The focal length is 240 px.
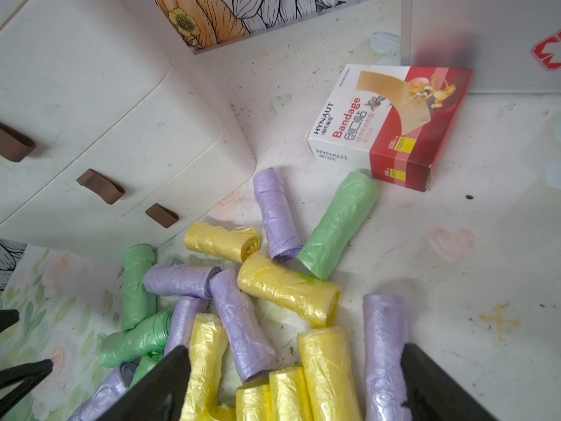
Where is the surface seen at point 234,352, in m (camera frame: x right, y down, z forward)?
(-0.044, 0.127, 0.226)

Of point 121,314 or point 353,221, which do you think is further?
point 121,314

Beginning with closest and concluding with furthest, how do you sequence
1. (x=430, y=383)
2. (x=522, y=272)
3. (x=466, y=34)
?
(x=430, y=383), (x=522, y=272), (x=466, y=34)

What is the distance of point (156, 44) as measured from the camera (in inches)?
8.55

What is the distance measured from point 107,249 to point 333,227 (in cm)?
31.9

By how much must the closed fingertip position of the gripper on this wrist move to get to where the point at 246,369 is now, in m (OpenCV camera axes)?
(-0.037, 0.082, 0.120)

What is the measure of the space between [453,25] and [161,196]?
13.65 inches

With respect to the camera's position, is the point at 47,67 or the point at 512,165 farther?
the point at 512,165

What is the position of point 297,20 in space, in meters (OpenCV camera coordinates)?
(0.034, -0.333, 0.455)

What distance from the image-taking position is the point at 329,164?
290 mm

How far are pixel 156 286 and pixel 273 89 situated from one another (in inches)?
12.73

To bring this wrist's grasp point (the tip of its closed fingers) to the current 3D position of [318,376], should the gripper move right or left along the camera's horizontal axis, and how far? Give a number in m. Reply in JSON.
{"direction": "right", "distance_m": 0.025}

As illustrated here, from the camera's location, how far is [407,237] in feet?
0.739

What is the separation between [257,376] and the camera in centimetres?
23.4

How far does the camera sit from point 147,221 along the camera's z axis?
331 millimetres

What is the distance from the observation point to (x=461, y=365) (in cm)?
17.3

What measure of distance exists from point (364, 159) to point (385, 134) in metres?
0.029

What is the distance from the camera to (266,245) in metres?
0.292

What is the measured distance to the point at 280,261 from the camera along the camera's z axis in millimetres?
271

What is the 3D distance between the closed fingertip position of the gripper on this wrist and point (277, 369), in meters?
0.172

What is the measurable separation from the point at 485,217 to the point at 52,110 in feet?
1.242

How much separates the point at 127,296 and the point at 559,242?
0.454 m

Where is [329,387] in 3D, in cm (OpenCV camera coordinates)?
(4.0, 13.3, 18.3)

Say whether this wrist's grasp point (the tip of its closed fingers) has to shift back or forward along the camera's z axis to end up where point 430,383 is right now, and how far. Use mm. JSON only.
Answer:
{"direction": "back", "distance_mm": 24}

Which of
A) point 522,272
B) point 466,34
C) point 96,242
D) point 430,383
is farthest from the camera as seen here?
point 96,242

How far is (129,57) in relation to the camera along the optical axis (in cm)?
19.9

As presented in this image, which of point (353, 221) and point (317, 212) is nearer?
point (353, 221)
